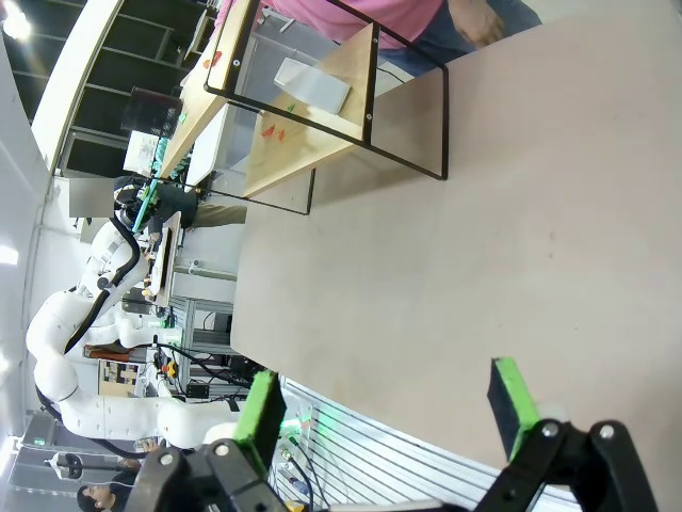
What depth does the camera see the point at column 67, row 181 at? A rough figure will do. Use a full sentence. Relative to the camera, the point at column 67, row 181 sits at a depth of 4.17 metres.
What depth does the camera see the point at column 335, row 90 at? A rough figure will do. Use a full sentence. Relative to the camera, the point at column 335, row 90 sits at a depth of 0.50 metres.
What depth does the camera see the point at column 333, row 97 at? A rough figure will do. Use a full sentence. Relative to the camera, the point at column 333, row 97 sits at a depth of 0.50 metres.
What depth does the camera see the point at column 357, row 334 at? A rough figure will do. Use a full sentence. Relative to the camera, the point at column 357, row 334 sits at a depth of 0.66 metres.
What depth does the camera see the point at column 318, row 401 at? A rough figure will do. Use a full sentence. Relative to the camera, the point at column 318, row 401 sits at a depth of 0.96 metres.
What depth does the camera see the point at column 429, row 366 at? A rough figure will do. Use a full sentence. Relative to the camera, the point at column 429, row 366 sits at a depth of 0.52 metres.
